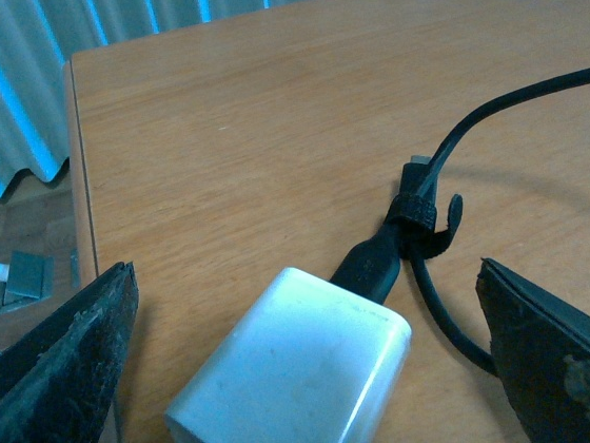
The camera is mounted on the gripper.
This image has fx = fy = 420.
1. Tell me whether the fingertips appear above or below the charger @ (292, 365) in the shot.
above
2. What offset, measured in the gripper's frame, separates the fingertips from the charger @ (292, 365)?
left by 0.002 meters, down by 0.008 meters, back by 0.017 meters
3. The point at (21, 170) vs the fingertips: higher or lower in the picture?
higher
